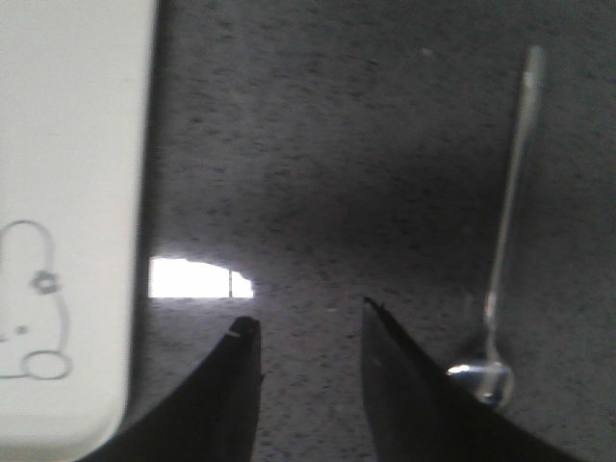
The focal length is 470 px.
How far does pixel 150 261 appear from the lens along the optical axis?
0.702ft

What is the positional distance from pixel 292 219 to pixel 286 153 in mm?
30

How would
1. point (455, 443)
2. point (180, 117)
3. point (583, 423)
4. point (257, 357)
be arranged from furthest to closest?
point (583, 423)
point (180, 117)
point (257, 357)
point (455, 443)

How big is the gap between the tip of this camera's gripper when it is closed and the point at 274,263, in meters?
0.10

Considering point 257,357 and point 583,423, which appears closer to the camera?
point 257,357

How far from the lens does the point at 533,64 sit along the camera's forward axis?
0.709 feet

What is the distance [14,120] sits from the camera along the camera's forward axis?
0.670 feet

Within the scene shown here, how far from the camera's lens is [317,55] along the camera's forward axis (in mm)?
210

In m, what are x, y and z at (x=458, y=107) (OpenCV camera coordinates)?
(0.070, -0.051, 0.216)

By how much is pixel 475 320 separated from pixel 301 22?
159 millimetres

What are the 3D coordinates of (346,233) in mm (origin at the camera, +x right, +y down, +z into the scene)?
(19, 6, 218)

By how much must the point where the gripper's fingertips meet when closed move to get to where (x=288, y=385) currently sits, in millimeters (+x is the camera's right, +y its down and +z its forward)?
(-11, 46, 107)

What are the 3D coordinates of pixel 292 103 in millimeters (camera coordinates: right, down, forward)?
(-6, -52, 212)

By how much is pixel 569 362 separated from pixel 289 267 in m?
0.14

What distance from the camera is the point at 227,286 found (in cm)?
21.7

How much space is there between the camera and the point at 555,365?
0.757 feet

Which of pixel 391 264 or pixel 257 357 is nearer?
pixel 257 357

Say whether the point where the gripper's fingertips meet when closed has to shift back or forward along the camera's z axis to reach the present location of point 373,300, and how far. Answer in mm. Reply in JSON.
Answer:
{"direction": "forward", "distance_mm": 106}

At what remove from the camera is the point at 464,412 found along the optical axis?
0.237 ft

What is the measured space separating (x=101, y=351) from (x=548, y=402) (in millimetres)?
213

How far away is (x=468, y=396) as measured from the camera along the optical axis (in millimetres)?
78

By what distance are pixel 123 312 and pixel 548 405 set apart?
20.6 centimetres

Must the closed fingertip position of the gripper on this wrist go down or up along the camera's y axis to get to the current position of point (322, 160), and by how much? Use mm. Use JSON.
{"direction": "up", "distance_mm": 59}

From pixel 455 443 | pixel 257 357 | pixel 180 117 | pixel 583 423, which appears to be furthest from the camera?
pixel 583 423

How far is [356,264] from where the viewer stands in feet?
0.72

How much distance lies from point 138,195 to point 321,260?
8.7 cm

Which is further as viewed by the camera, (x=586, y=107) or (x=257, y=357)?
(x=586, y=107)
